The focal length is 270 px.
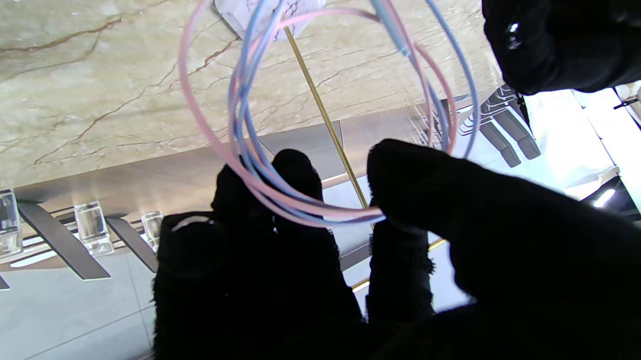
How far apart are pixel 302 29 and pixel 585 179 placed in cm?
514.0

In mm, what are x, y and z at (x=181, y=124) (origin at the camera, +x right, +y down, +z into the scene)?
(-193, -78, 379)

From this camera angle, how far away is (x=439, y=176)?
6.9cm

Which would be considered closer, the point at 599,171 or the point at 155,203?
the point at 155,203

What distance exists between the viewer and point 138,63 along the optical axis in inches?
10.01

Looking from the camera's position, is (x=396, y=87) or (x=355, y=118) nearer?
(x=396, y=87)

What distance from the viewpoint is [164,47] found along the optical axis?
25.0 centimetres

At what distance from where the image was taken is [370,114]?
26.88 inches

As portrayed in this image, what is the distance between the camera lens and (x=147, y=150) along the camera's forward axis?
0.411m

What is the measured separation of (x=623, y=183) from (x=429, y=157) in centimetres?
579.1

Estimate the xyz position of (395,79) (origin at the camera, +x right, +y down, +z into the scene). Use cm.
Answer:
(14.3, -19.2, 52.1)

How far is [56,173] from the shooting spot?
1.215ft

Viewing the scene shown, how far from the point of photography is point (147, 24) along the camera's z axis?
223 millimetres

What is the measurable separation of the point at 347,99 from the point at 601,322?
0.511 metres

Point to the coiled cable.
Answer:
[321,114]

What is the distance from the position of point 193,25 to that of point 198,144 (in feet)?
0.814

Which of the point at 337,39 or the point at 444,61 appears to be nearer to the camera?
the point at 337,39

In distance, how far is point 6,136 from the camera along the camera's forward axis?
0.271 m
